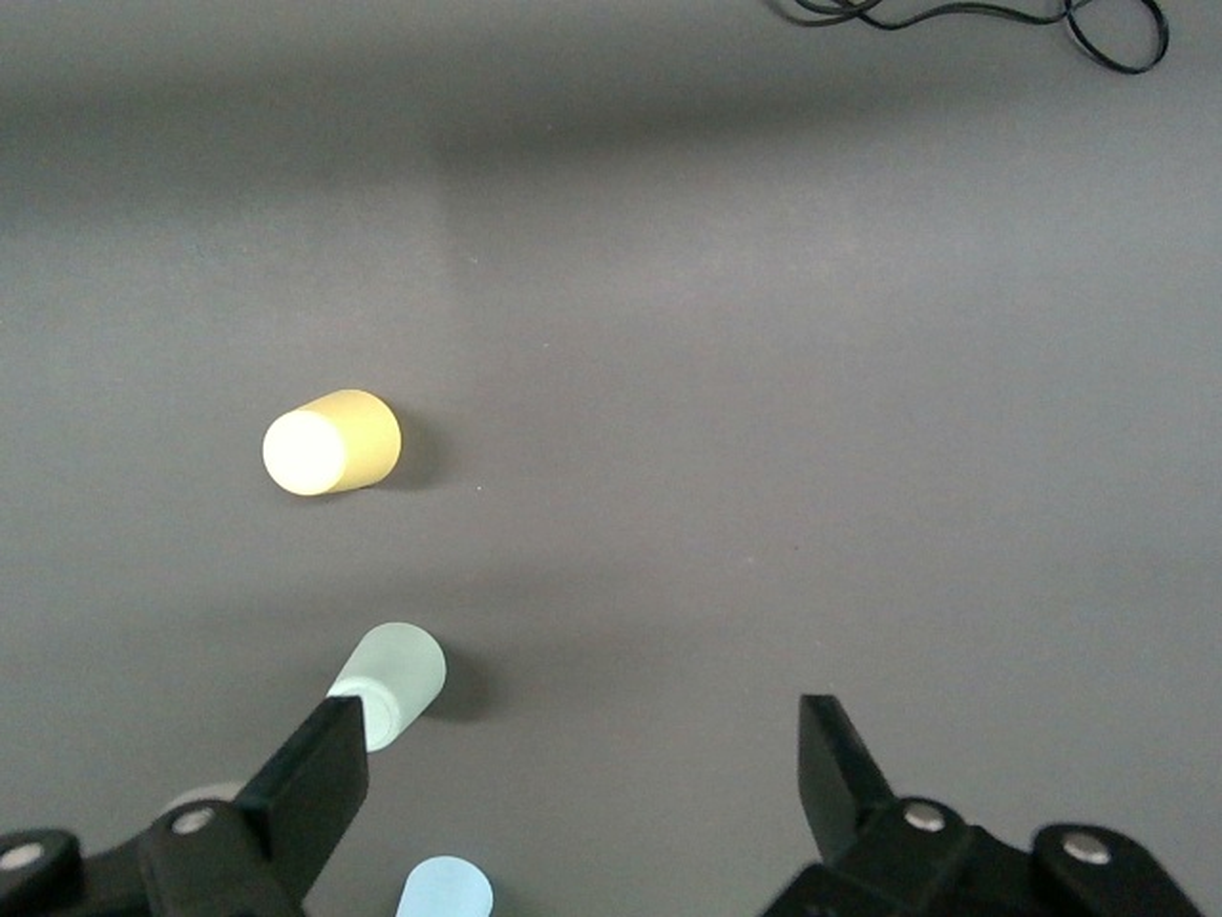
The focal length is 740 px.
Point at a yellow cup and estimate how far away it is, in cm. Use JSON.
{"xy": [337, 444], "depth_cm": 48.7}
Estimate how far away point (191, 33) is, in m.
0.529
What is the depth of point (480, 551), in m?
0.581
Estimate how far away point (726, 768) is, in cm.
60.2
